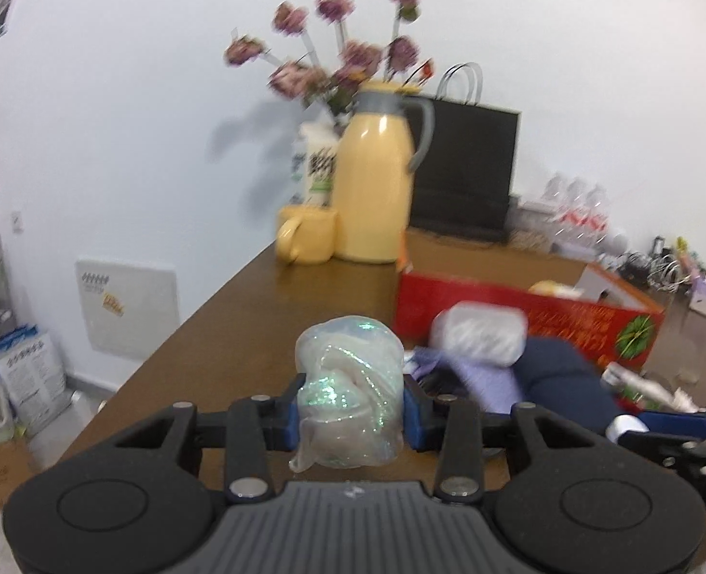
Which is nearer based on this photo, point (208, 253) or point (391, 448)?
point (391, 448)

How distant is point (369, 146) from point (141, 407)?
0.496 m

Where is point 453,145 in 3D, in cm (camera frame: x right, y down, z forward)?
(20.6, -29.1, 68.2)

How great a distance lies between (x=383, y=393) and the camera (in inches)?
5.02

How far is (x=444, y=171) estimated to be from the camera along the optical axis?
0.700 m

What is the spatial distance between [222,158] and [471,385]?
0.819 metres

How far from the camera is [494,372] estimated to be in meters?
0.256

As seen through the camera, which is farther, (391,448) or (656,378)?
(656,378)

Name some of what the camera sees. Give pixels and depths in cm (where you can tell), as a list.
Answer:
- grey handle [427, 129]: 53.8 cm
- crumpled iridescent clear plastic bag [347, 395]
- long brown wooden table [279, 304]: 42.1 cm

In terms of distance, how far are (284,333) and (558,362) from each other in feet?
0.840

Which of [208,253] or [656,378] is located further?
[208,253]

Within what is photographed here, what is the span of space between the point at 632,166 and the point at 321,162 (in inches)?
33.20

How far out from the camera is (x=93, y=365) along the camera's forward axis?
1081mm

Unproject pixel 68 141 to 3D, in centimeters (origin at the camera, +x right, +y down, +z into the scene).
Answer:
(-91.4, -47.4, 81.5)

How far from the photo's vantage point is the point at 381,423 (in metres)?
0.125

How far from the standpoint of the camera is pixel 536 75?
0.695 meters

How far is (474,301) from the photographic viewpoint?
33.5cm

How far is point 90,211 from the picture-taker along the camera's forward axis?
88.9 centimetres
